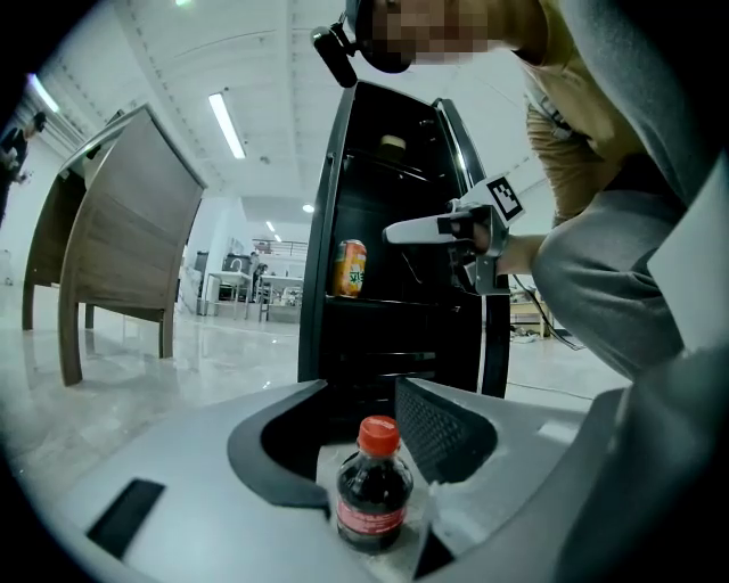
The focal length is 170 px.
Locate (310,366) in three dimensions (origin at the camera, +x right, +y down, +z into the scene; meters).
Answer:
(-0.084, 0.117, 0.253)

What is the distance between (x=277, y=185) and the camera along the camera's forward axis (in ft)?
10.21

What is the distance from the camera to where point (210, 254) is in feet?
8.43

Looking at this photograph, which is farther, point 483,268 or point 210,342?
point 210,342

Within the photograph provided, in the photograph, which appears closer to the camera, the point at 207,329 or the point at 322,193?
the point at 322,193

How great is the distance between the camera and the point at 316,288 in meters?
0.27

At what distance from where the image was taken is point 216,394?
325 mm

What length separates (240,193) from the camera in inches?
121.13

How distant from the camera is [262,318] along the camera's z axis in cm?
281.8

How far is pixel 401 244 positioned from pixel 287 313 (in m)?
3.04

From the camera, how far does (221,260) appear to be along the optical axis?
2.74 metres

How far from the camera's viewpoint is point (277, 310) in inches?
112.22

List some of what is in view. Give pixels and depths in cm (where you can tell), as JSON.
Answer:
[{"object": "bottle", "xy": [373, 499]}, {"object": "wooden panel", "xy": [125, 239]}, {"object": "can", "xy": [350, 268], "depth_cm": 32.1}]

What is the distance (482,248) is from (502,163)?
3.78 m

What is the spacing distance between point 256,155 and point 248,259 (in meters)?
2.04

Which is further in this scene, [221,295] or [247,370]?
[221,295]

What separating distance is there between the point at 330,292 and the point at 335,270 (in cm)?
4.3

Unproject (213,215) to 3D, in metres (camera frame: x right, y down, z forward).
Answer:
(-3.389, -1.731, 2.945)
